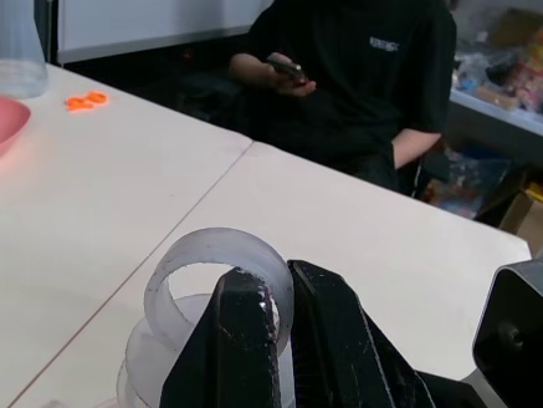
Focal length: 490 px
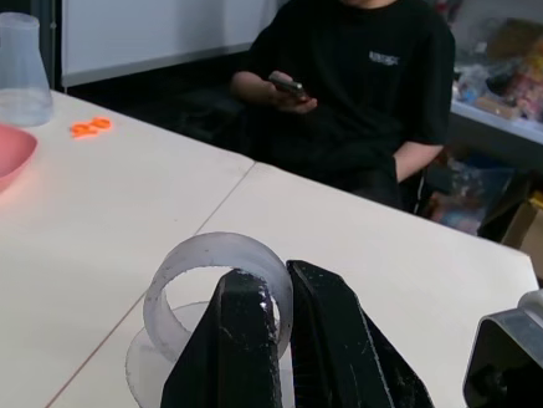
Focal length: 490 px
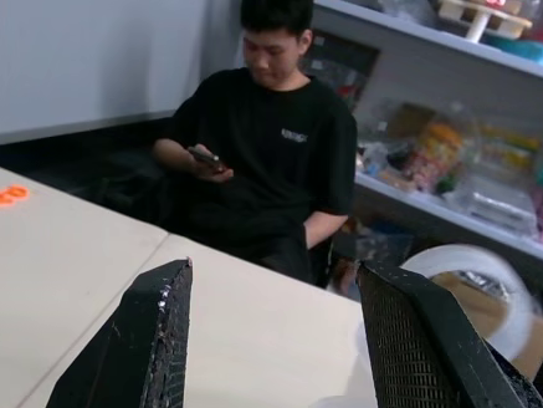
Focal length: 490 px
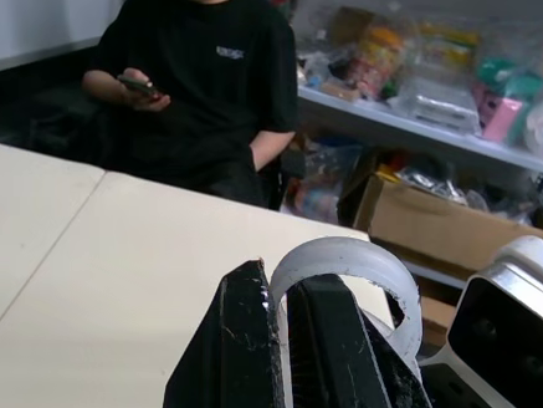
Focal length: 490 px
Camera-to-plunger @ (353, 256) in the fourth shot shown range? approx. 90 millimeters
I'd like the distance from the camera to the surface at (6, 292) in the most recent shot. approx. 435 millimeters
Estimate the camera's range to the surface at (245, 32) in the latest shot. approx. 1140 millimeters
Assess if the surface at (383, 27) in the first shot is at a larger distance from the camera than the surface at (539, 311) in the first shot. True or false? true
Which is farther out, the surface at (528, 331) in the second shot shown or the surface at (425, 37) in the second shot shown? the surface at (425, 37) in the second shot shown
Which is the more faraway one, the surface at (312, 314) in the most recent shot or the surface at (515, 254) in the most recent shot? the surface at (515, 254) in the most recent shot
